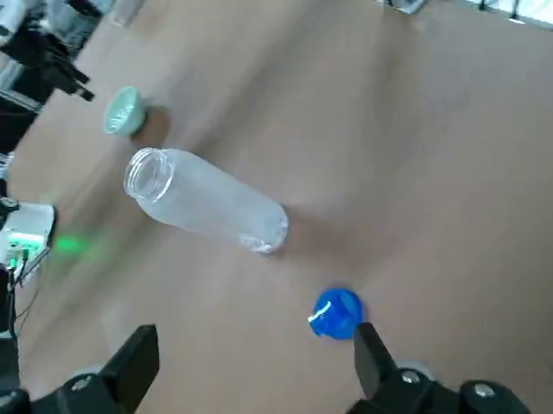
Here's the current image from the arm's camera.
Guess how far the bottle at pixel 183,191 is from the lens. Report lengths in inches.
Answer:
I'd say 14.2 in.
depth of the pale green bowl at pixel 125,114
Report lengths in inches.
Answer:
Looks like 34.5 in.
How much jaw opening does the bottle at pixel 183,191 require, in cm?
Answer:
Best guess: 8.2 cm.
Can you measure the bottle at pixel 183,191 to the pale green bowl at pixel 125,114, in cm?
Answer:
I get 63.8 cm.
